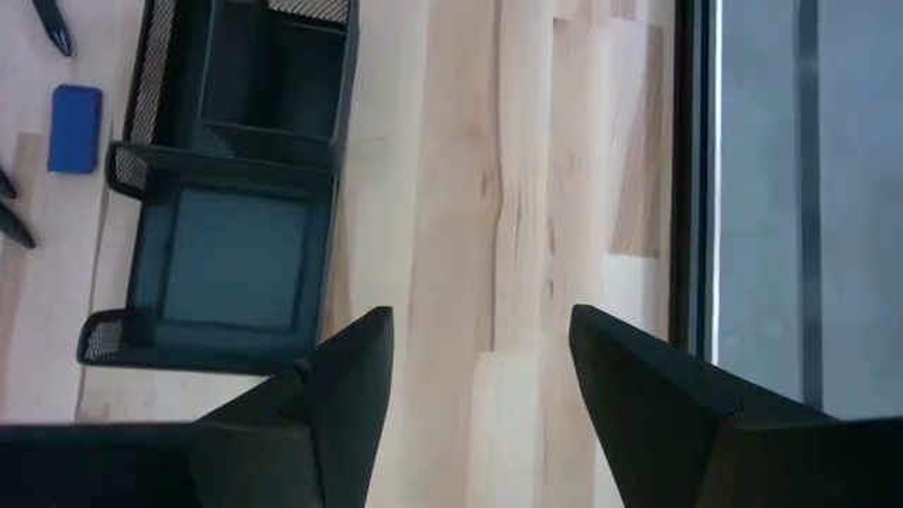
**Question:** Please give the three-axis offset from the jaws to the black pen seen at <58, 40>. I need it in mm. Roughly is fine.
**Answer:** 223 mm left / 78 mm up / 177 mm forward

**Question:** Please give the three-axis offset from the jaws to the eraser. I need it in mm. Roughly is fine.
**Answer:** 214 mm left / 48 mm up / 166 mm forward

